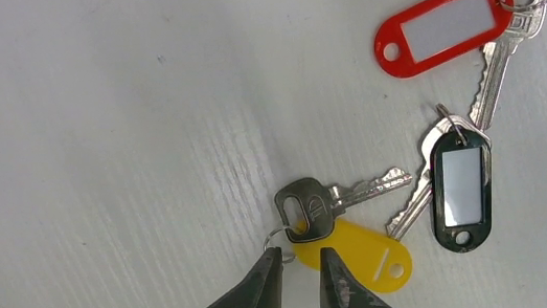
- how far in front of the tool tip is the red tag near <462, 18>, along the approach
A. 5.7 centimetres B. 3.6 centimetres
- A
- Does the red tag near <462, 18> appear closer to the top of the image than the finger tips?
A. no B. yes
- B
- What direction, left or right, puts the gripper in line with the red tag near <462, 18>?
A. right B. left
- A
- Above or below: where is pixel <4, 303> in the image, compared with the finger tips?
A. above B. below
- B
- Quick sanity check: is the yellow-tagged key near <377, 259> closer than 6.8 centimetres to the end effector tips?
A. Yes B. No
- A
